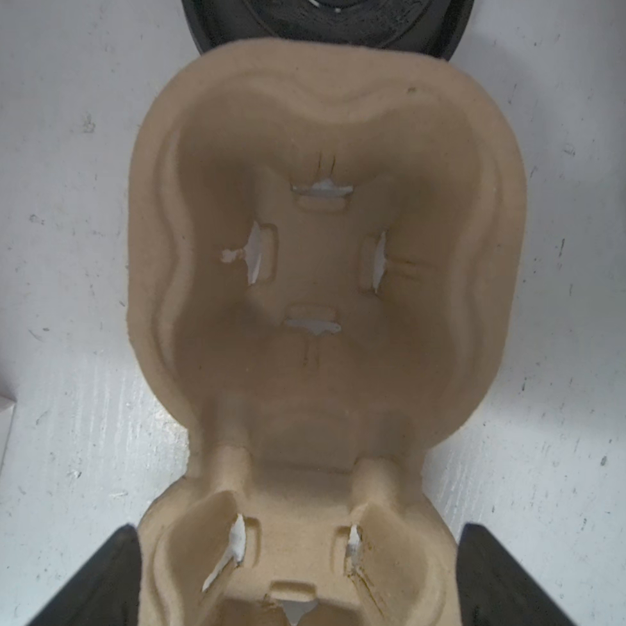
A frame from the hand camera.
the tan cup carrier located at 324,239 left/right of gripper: right
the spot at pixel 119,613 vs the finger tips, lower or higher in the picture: lower
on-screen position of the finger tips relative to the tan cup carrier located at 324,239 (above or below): below
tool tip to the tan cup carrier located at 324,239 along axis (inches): 3.2
